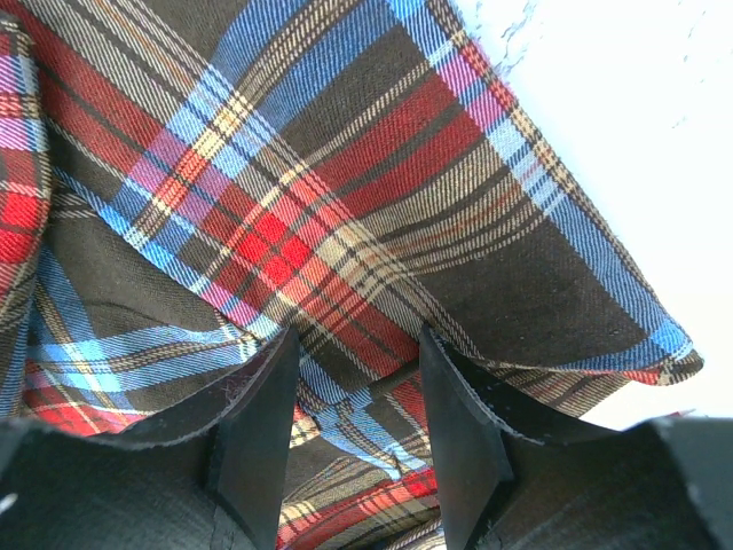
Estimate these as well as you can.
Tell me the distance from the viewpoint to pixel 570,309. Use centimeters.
11 cm

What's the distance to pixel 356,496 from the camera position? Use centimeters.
19 cm

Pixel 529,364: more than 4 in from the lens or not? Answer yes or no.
Yes

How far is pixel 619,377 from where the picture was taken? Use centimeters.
13 cm

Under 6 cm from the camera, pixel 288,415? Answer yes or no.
No

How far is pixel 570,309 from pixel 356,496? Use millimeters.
127 mm

